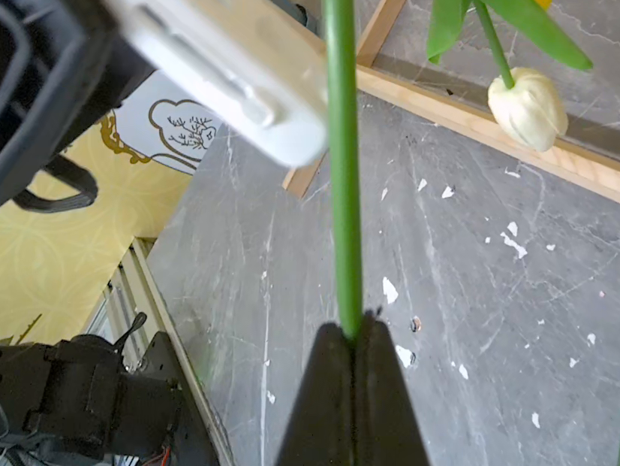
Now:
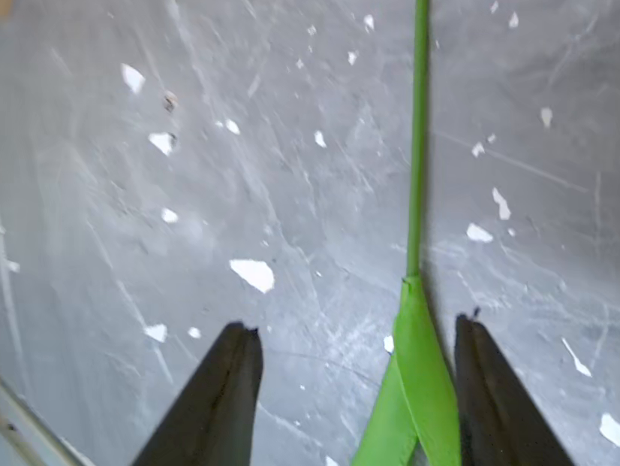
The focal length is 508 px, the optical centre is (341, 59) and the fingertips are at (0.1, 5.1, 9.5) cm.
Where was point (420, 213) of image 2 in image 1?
out of view
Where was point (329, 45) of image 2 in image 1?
[555, 343]
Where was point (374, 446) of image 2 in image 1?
out of view
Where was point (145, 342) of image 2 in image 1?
out of view
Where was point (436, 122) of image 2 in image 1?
out of view
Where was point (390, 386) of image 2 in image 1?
out of view
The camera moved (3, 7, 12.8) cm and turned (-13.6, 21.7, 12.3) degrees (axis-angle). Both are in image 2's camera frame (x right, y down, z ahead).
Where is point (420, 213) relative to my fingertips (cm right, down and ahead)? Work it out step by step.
Same point in image 1: out of view, so can't triangulate
Depth ≈ 20.8 cm
Right of the camera ≈ 3.2 cm
Down from the camera ≈ 5.9 cm
Offset = (right, down, depth) - fingertips = (3.2, 5.9, 20.8) - (0.1, 5.1, 9.5) = (3.1, 0.8, 11.3) cm
Between the fingers? no
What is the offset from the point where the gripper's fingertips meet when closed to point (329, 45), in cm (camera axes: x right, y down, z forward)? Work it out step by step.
Same point in image 1: (555, 343)
Lens distortion: small, but non-square pixels can throw off triangulation
Depth ≈ 24.5 cm
Right of the camera = (x - centre x) · depth / focal length = (329 - 341) · 24.5 / 508 = -0.6 cm
Down from the camera = (y - centre y) · depth / focal length = (45 - 59) · 24.5 / 508 = -0.7 cm
Offset = (right, down, depth) - fingertips = (-0.6, -0.7, 24.5) - (0.1, 5.1, 9.5) = (-0.7, -5.8, 15.0) cm
Between the fingers? no
